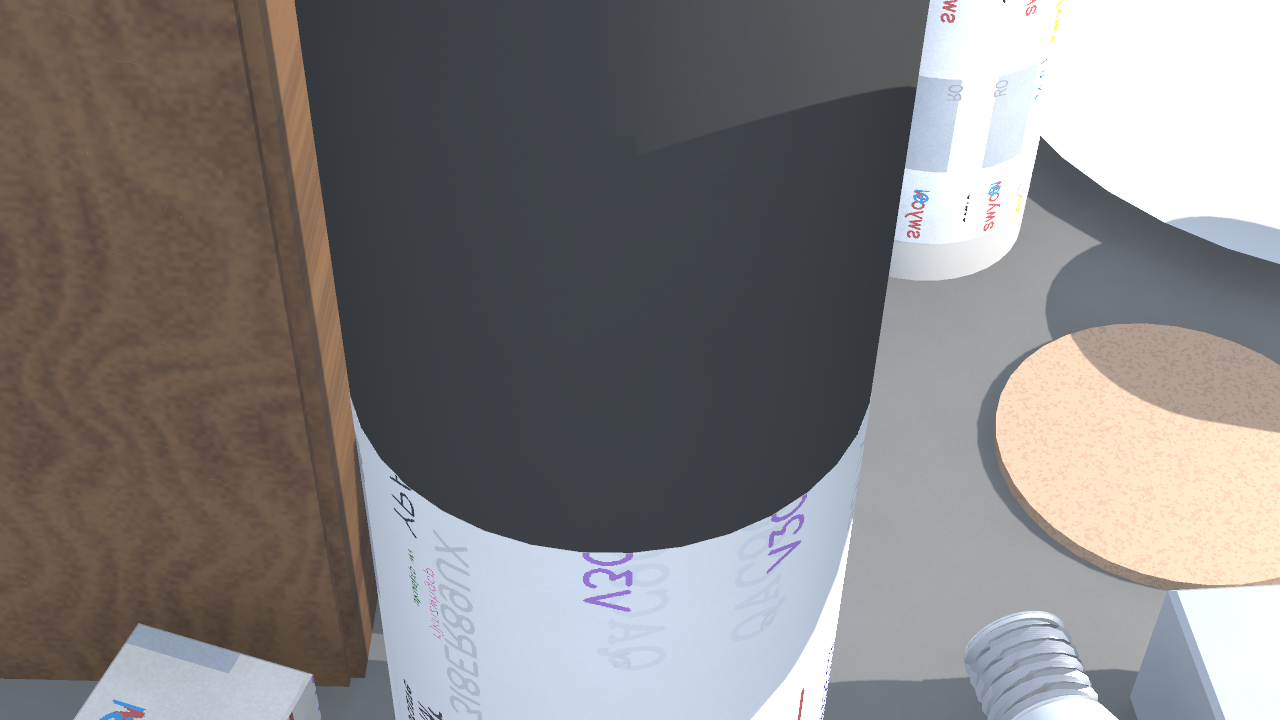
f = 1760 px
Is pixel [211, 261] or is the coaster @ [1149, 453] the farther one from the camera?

coaster @ [1149, 453]

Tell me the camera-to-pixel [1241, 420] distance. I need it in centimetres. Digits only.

49.8

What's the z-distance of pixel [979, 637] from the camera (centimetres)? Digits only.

40.9

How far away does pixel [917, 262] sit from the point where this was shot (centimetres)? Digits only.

54.0

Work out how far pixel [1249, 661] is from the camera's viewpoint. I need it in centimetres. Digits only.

38.8

